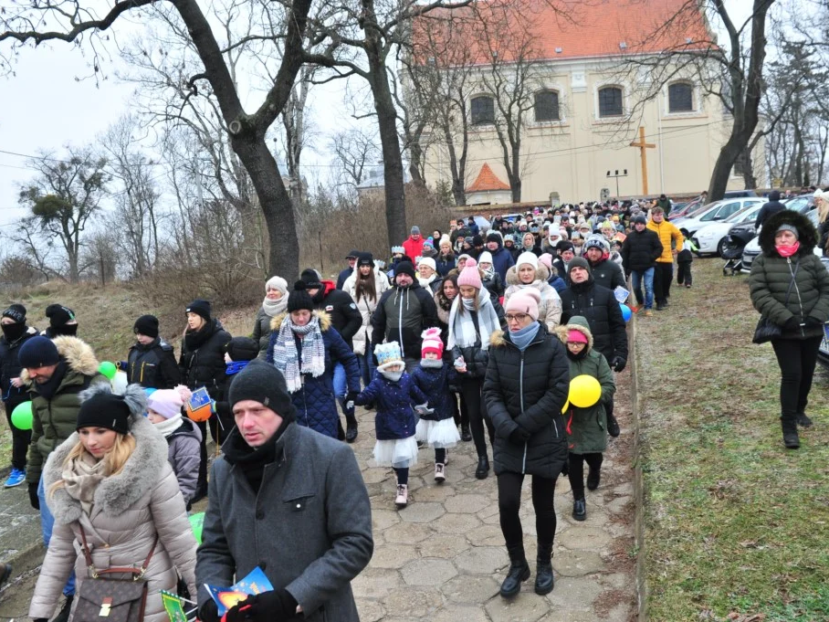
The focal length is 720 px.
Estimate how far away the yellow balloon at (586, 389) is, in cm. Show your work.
Edges: (568, 391), (602, 391)
Real size: about 26.9 cm
Size in pixels = 602 - 568 = 34 px
Depth = focal length * real size / size in pixels = 720 * 26.9 / 34 = 569.6 cm
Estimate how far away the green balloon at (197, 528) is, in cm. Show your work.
Edges: (202, 511), (199, 544)
Real size: about 18.7 cm
Size in pixels = sqrt((202 - 199)^2 + (544 - 511)^2) = 33 px
Depth = focal length * real size / size in pixels = 720 * 18.7 / 33 = 408.0 cm
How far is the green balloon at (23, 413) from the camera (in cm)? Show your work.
Edges: (24, 401), (24, 430)
Real size: about 27.2 cm
Size in pixels = 430 - 401 = 29 px
Depth = focal length * real size / size in pixels = 720 * 27.2 / 29 = 675.3 cm
